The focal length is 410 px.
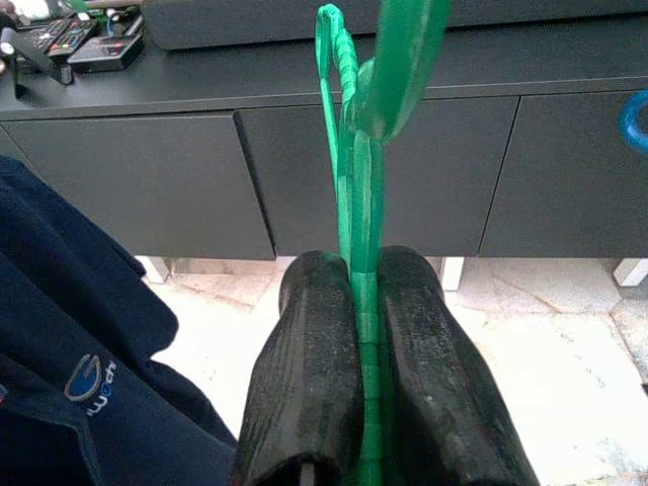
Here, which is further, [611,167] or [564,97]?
[611,167]

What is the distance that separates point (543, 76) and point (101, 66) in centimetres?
67.0

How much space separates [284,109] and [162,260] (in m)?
0.693

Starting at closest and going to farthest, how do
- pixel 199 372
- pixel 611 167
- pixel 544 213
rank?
1. pixel 611 167
2. pixel 544 213
3. pixel 199 372

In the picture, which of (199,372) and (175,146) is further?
(199,372)

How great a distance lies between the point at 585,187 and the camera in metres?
0.614

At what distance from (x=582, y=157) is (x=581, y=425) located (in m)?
0.521

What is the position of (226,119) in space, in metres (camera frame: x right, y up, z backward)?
(-0.145, 0.175, -0.575)

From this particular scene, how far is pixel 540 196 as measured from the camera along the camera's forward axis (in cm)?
63.8

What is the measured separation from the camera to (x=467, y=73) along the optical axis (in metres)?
0.531

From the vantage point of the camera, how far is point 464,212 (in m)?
0.681

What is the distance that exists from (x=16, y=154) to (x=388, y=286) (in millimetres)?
822

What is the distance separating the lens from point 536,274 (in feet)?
3.277

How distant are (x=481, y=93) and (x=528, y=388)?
61.2cm

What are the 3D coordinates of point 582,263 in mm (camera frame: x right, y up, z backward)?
(627, -49, -1005)

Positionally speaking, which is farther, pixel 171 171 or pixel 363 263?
pixel 171 171

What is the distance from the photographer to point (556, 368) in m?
0.846

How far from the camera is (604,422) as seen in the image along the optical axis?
77.1 centimetres

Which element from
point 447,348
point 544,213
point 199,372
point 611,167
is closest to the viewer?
point 447,348

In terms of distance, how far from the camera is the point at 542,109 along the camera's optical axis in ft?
1.721

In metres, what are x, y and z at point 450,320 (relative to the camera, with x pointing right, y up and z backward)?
(0.020, -0.013, -0.068)

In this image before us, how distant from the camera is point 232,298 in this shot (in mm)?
1047

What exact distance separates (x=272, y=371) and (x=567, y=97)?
579mm
